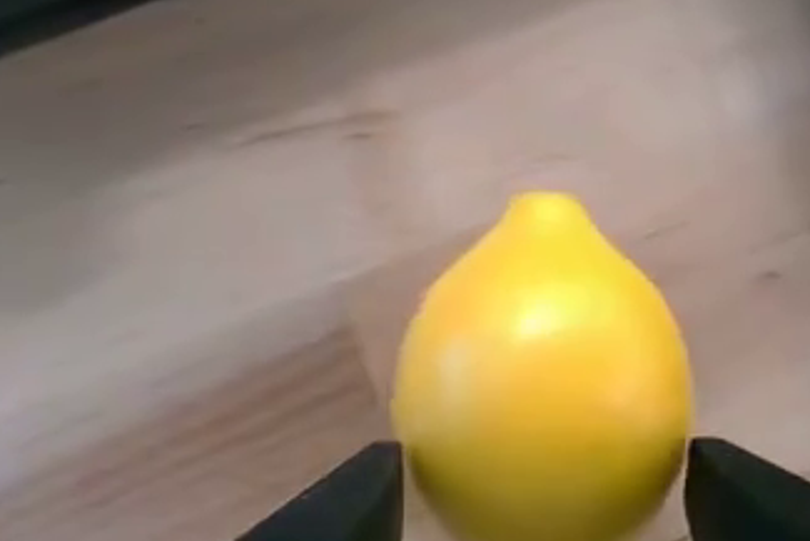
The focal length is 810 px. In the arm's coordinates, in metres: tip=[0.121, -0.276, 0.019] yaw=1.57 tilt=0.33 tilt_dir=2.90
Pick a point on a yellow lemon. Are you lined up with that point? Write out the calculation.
Yellow lemon: pixel (542, 390)
Spot straight below the gripper: (560, 465)
Gap right in the picture ≈ -0.003 m
Gap up in the picture ≈ 0.011 m
Picture right, in the arm's axes = (cos(yaw), sin(yaw)) = (cos(1.57), sin(1.57)) = (0.001, 1.000)
Picture up, in the arm's axes = (-sin(yaw), cos(yaw)) = (-1.000, 0.001)
Move = gap right * picture right + gap up * picture up = -0.003 * (0.001, 1.000) + 0.011 * (-1.000, 0.001) = (-0.011, -0.003) m
New position = tip + move = (0.121, -0.276) + (-0.011, -0.003) = (0.110, -0.279) m
Length of the move = sqrt((-0.011)^2 + (-0.003)^2) = 0.011 m
Lined up (within 0.02 m)? 0.011 < 0.02, so yes
